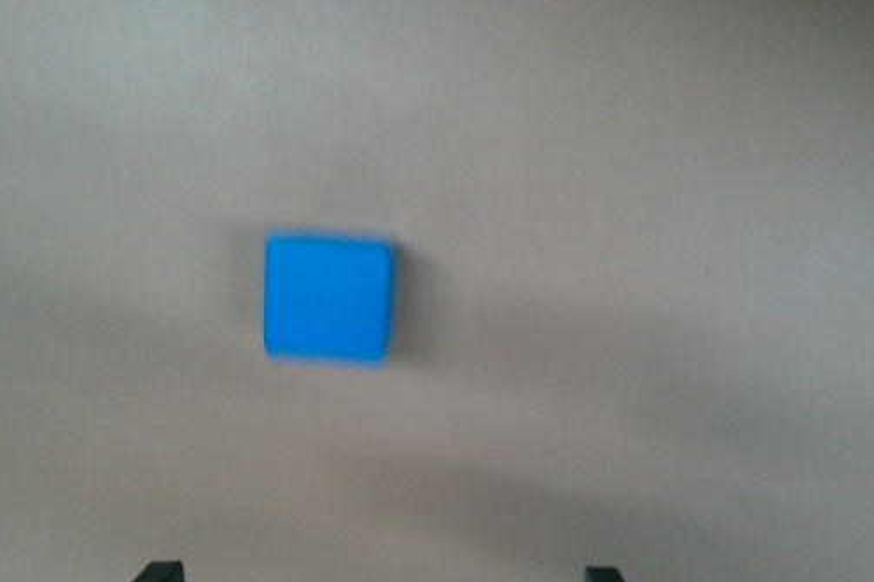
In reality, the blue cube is 5.1 cm wide.
